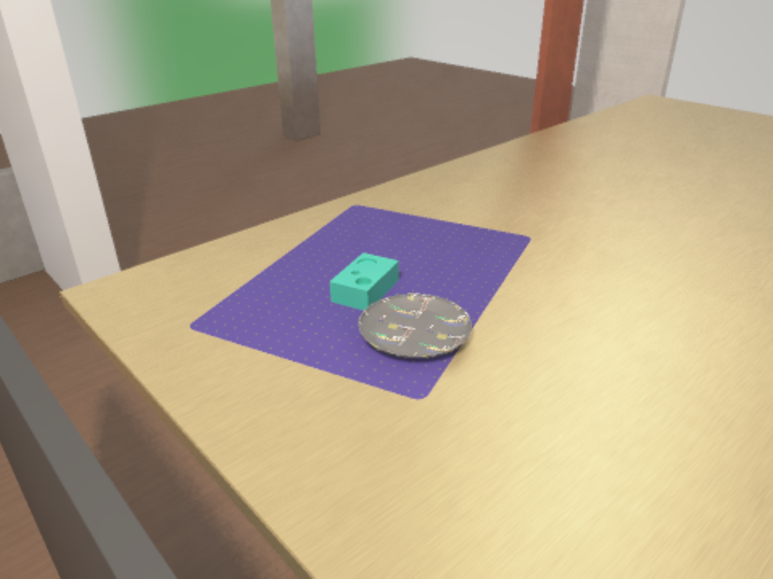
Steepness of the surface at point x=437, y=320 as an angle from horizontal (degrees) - 1 degree
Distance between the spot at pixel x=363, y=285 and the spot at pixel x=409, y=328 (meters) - 0.10 metres
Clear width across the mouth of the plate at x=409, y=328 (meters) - 0.16 metres
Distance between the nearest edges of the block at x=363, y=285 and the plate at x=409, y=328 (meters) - 0.01 metres
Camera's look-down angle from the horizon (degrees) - 30 degrees
